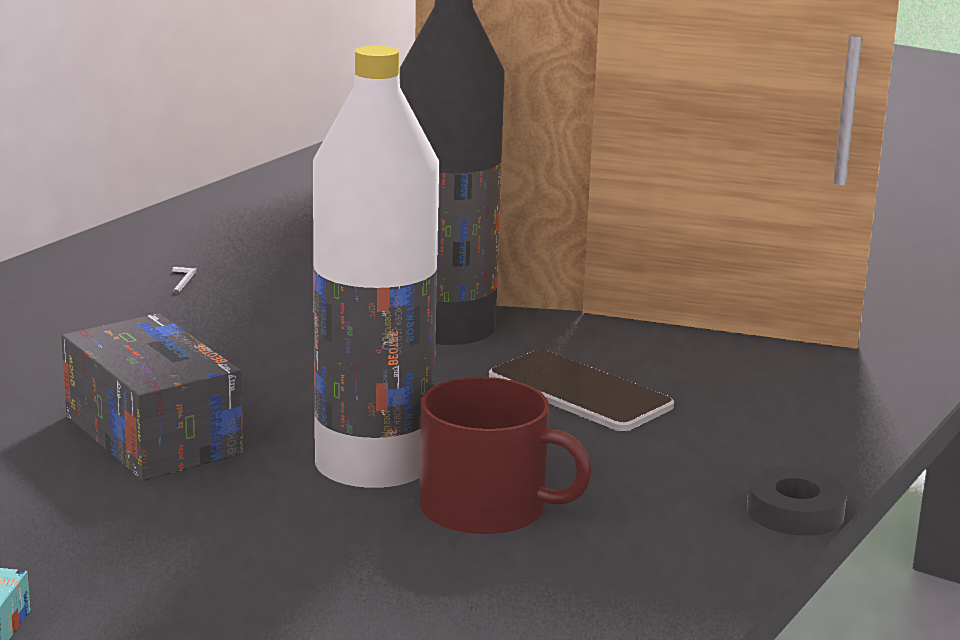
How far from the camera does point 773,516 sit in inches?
48.73

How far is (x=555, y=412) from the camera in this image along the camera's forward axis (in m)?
1.412

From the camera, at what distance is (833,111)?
1477mm

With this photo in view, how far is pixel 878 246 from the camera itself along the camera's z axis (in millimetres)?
1805

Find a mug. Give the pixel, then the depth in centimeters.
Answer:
(490, 461), 120.4 centimeters

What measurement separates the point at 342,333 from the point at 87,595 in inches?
9.93

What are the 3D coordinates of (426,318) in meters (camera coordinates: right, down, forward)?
(-0.038, -0.001, 1.257)

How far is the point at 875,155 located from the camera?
1.480 m

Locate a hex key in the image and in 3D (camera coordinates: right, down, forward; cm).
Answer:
(186, 279), at (-27.3, -3.8, 164.8)

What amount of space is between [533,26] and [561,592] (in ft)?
1.856

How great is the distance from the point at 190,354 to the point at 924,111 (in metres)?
1.292

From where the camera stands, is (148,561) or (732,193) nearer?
(148,561)

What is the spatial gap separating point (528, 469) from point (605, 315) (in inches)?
15.87

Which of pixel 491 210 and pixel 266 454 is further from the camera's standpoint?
pixel 491 210

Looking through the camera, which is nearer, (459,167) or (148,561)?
(148,561)

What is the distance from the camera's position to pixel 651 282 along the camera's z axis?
1.576 metres

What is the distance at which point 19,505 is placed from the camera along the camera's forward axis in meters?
1.243

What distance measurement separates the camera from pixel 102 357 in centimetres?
131.5

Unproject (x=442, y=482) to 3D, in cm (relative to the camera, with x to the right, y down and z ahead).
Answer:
(-2.6, 11.2, 122.1)
